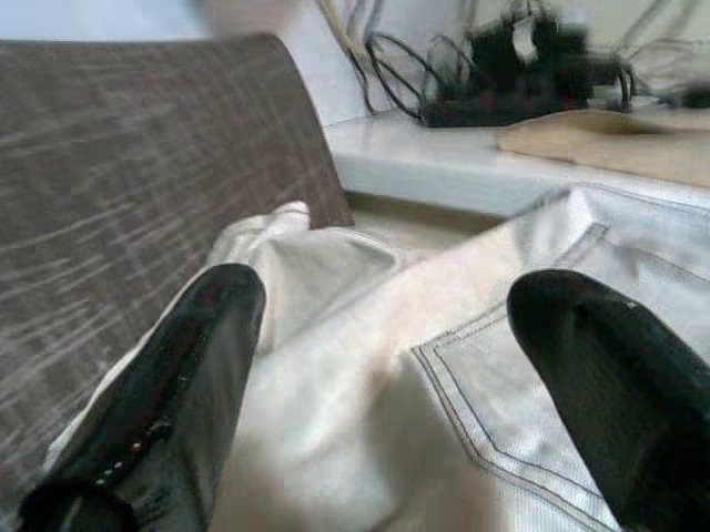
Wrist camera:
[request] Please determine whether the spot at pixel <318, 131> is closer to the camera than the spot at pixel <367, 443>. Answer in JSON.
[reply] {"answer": false}
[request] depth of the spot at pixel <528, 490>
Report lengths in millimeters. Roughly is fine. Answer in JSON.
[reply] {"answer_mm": 107}
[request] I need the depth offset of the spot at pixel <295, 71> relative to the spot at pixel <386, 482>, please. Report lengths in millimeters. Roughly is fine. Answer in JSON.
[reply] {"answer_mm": 229}
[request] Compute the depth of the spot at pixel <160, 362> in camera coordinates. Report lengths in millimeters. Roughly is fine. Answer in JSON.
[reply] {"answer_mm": 65}
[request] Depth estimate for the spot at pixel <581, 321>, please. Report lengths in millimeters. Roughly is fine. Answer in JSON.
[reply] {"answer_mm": 78}
